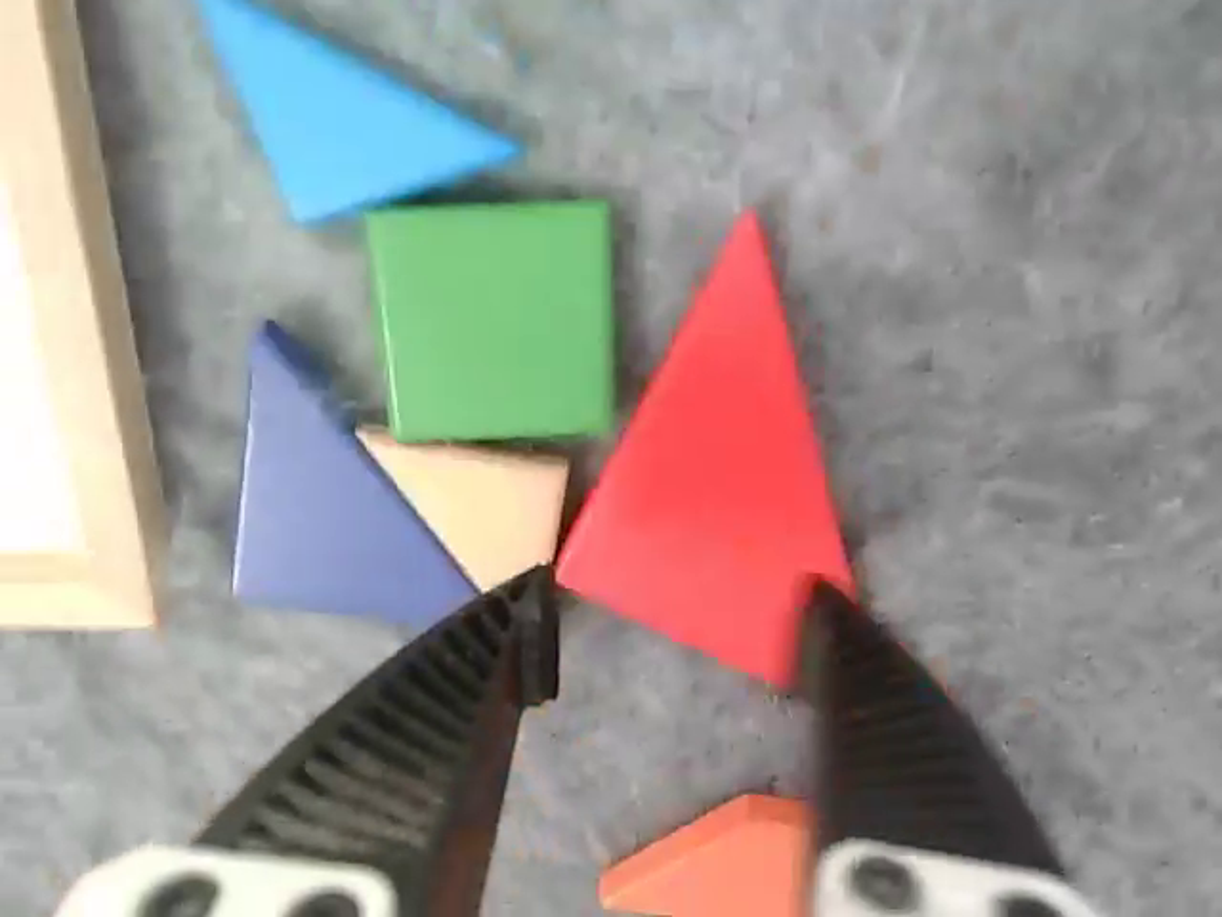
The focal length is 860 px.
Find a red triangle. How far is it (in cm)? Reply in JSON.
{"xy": [715, 480], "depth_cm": 13.5}
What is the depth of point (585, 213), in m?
0.12
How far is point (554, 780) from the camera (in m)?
0.17
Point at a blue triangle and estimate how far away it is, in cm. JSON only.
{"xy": [342, 127], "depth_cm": 11.9}
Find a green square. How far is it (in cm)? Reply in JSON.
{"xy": [495, 319], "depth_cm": 12.9}
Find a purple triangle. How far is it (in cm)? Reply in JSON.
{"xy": [304, 514], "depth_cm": 13.9}
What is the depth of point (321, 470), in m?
0.14
